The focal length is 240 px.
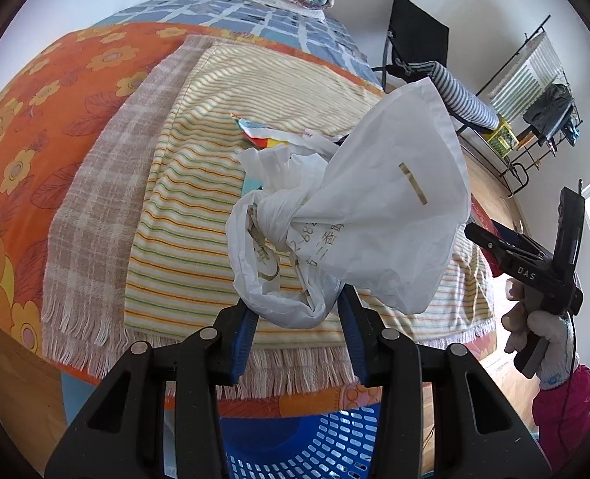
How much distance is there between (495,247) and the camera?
0.555 feet

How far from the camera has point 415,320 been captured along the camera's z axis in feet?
0.73

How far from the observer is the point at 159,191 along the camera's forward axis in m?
0.16

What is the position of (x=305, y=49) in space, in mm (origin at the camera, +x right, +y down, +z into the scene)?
(27, -519, 495)

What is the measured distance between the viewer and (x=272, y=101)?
0.27 metres

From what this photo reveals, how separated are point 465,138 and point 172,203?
2578mm

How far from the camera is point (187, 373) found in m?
0.06

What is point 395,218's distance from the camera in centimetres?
7.4

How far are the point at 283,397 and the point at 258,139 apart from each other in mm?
228

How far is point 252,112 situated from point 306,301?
231 mm

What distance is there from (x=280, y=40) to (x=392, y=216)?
0.67 meters

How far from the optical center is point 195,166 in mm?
190

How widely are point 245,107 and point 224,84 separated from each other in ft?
0.18

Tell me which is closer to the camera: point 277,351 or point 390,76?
point 277,351

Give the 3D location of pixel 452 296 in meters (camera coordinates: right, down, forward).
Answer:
(0.216, 0.081, 0.266)

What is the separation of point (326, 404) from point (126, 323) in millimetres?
166

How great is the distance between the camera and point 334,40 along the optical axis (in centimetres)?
67.3

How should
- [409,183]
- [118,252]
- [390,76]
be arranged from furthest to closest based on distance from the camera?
[390,76], [118,252], [409,183]

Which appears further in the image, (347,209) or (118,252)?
(118,252)

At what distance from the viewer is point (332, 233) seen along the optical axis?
8.7 cm

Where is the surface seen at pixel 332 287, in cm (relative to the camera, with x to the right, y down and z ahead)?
(1.6, 2.1, 10.2)

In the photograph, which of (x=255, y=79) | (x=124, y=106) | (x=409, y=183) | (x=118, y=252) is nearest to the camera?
(x=409, y=183)
